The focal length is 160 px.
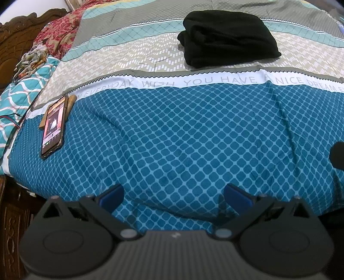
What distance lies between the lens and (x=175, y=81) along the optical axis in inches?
11.07

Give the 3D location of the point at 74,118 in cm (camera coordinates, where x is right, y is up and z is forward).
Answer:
(-21.2, 6.2, 28.0)

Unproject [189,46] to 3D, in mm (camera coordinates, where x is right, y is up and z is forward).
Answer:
(27, 199, 268)

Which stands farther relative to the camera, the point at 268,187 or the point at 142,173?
the point at 142,173

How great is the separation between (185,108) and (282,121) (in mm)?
146

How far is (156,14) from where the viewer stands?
0.458 meters

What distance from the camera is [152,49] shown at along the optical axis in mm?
370

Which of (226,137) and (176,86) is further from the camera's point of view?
(176,86)

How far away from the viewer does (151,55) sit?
33.9 centimetres

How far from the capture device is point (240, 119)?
20.5cm

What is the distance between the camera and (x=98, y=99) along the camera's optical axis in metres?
0.280

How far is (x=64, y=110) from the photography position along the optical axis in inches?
11.39

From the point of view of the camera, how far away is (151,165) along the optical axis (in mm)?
190

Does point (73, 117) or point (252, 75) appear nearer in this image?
point (252, 75)

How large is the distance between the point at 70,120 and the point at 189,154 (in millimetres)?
272

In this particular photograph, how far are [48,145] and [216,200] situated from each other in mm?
325

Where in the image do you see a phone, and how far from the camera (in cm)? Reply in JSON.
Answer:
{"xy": [53, 127], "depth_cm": 27.1}

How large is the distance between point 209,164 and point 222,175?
0.019 m
